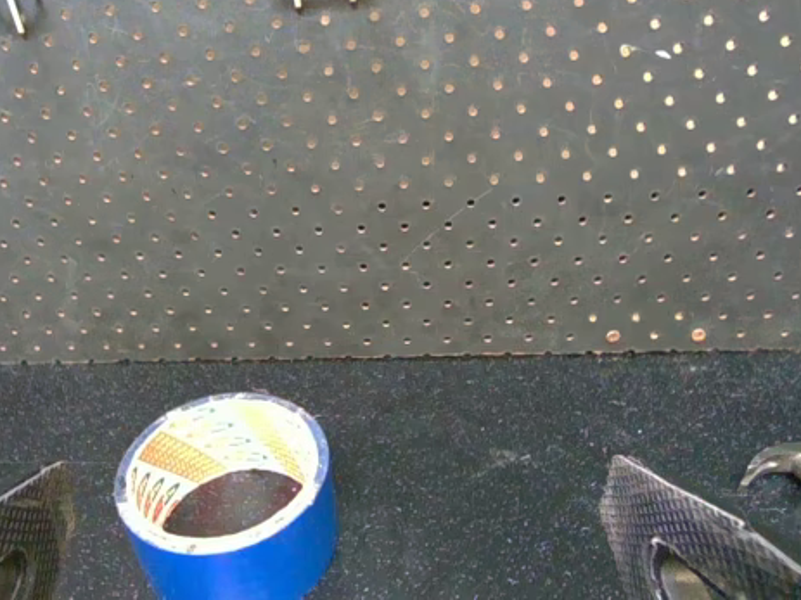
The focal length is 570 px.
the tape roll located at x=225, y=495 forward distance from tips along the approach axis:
13.1 cm
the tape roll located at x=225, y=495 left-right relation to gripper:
left
